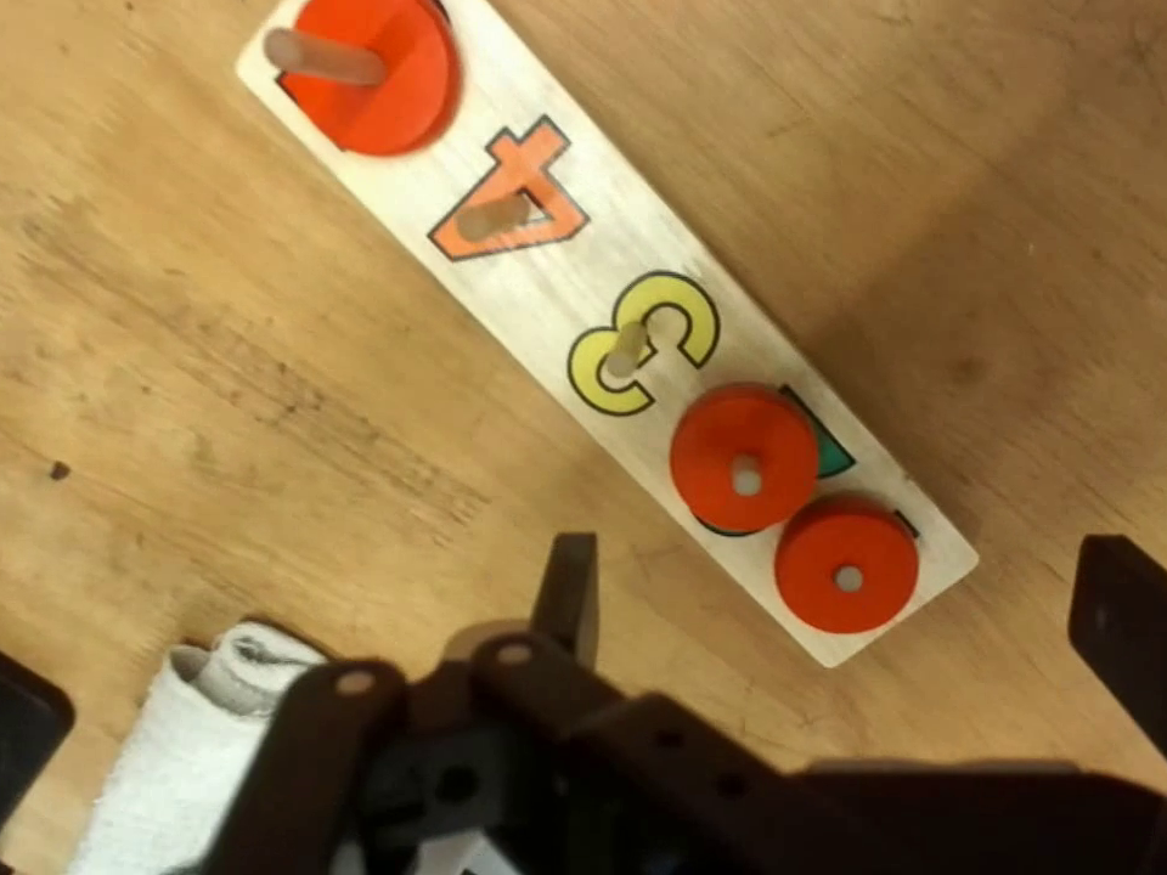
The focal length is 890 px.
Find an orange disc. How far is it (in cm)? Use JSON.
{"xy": [847, 560], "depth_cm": 22.5}
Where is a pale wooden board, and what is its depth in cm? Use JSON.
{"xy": [540, 293], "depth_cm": 22.7}
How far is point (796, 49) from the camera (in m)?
0.206
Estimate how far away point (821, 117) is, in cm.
21.1
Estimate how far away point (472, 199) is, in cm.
22.0
